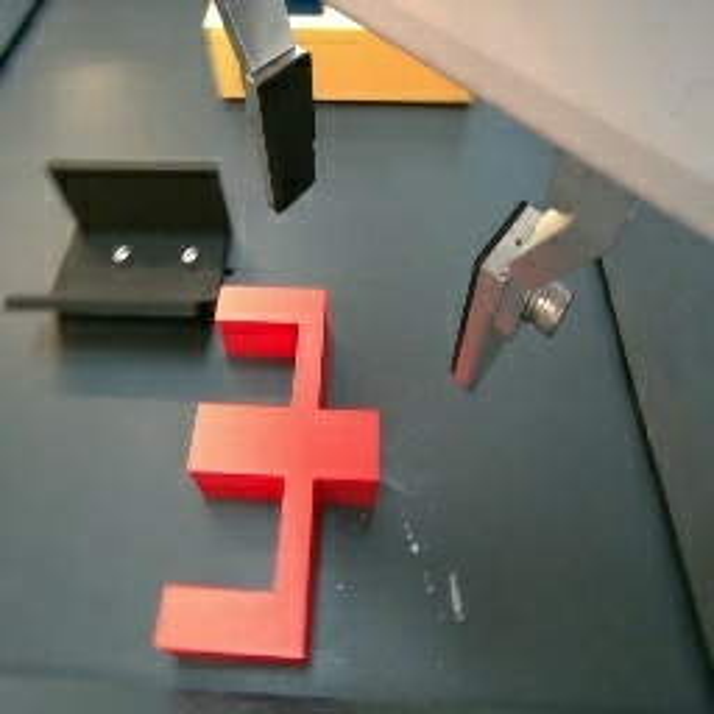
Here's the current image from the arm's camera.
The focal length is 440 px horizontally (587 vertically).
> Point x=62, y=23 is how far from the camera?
18.3 inches
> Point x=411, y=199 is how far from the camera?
13.7 inches
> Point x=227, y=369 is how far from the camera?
11.3 inches
